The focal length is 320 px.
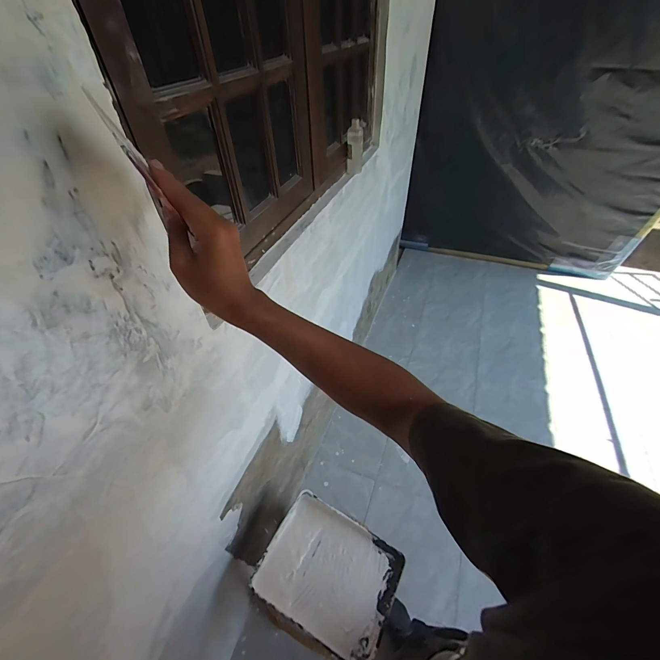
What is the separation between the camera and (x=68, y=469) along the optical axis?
0.38 meters

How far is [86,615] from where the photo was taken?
463mm

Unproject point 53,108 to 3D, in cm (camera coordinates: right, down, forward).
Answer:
(-24.3, -19.5, 28.2)

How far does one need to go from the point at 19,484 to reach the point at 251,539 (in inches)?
35.03

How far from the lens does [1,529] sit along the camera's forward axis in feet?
1.06

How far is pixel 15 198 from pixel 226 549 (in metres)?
0.91

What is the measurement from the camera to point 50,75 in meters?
0.27

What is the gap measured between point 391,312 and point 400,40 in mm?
1451

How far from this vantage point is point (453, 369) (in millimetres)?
1850

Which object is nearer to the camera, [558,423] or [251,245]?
[251,245]

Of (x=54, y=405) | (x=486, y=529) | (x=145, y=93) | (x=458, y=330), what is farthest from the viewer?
(x=458, y=330)

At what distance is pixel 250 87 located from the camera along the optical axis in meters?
0.55

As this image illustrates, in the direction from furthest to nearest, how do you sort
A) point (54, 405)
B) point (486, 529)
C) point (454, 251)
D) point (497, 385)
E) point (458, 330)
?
point (454, 251)
point (458, 330)
point (497, 385)
point (54, 405)
point (486, 529)

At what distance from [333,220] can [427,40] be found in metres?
1.23

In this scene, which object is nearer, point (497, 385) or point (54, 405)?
point (54, 405)

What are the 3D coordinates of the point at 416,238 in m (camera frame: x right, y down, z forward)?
(0.700, -0.735, 2.590)

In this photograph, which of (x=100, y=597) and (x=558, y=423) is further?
(x=558, y=423)

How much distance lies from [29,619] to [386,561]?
2.611ft

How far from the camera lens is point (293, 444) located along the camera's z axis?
3.828ft

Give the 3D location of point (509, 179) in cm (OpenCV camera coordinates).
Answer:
(112.7, -94.5, 200.9)

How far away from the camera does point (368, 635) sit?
0.80 m

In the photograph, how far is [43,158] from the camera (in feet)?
0.93

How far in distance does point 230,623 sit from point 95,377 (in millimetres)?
1053
